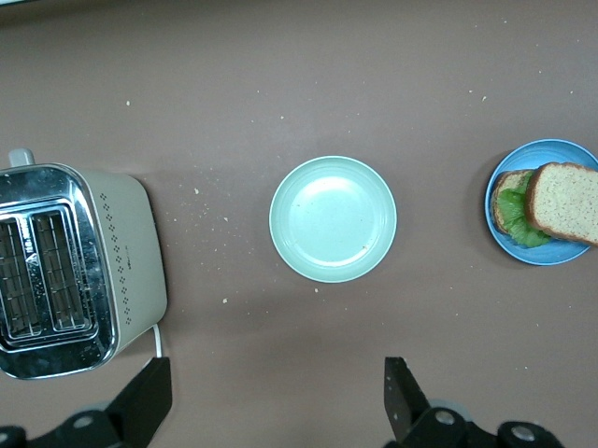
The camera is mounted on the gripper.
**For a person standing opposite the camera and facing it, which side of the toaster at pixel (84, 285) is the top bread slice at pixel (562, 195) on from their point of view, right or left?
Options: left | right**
left

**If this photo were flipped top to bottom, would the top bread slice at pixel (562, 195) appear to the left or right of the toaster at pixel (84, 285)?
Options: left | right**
right

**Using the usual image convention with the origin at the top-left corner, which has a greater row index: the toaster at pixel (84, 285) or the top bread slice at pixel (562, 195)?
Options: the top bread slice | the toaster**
the toaster

